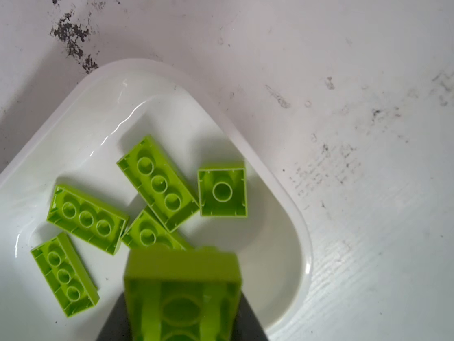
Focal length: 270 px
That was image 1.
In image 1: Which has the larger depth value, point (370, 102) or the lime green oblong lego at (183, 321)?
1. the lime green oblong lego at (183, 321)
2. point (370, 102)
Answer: 2
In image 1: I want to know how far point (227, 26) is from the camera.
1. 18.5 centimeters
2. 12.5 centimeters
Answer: 1
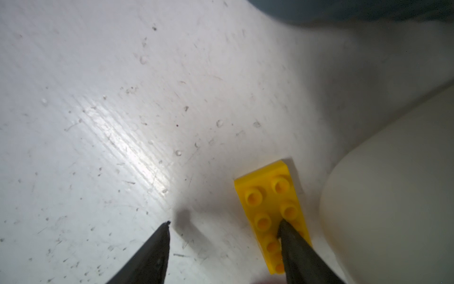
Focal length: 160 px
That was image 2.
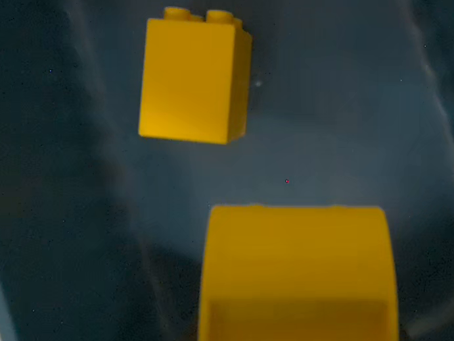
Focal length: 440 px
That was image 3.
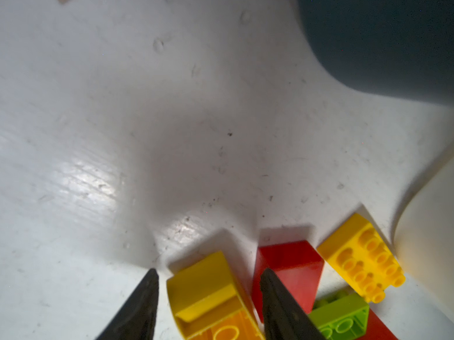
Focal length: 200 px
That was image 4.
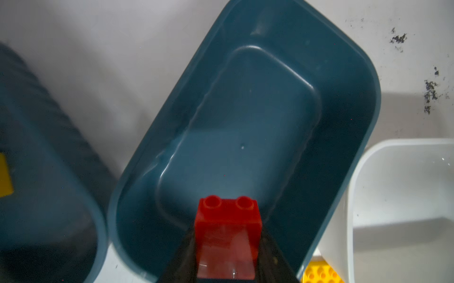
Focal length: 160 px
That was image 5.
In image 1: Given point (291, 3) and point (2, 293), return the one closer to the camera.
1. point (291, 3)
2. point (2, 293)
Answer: 1
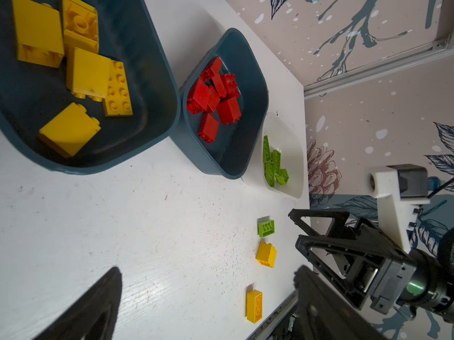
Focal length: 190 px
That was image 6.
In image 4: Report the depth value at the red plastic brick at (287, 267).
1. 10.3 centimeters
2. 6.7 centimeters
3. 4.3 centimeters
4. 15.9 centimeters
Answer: 1
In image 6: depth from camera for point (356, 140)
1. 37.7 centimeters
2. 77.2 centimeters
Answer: 2
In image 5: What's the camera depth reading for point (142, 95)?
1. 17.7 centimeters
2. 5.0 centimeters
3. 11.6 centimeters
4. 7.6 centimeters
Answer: 1
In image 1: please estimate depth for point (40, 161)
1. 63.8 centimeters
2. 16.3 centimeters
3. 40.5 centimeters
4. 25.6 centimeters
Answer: 2
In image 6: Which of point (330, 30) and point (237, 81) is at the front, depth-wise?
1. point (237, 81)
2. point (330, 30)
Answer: 1
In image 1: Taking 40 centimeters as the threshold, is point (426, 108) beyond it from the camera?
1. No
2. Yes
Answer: 1
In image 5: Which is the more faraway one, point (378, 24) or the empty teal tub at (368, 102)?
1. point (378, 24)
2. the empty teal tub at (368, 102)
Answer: 1
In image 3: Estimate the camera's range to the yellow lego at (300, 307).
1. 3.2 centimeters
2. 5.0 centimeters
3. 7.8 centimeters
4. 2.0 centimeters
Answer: 3
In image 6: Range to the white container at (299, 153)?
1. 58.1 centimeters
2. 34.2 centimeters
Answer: 1
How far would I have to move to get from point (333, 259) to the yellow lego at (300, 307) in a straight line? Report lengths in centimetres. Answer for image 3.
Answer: 0.9 centimeters
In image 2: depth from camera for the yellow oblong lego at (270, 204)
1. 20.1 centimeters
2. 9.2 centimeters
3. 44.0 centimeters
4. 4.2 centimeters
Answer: 2
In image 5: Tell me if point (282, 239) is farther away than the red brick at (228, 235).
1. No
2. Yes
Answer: 2
